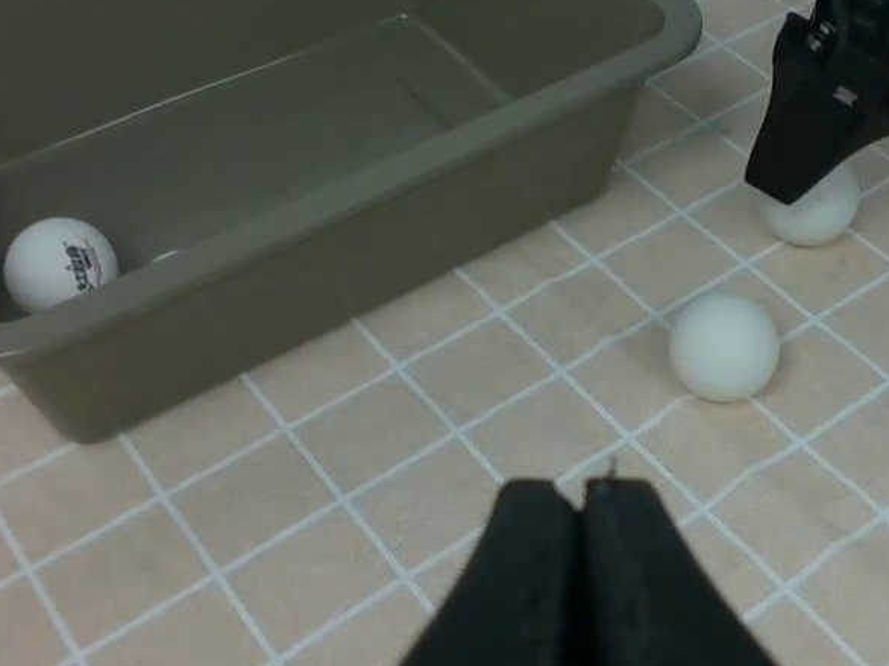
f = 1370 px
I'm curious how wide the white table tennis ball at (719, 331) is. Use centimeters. 4.0 cm
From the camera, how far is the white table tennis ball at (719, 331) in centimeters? 49.4 cm
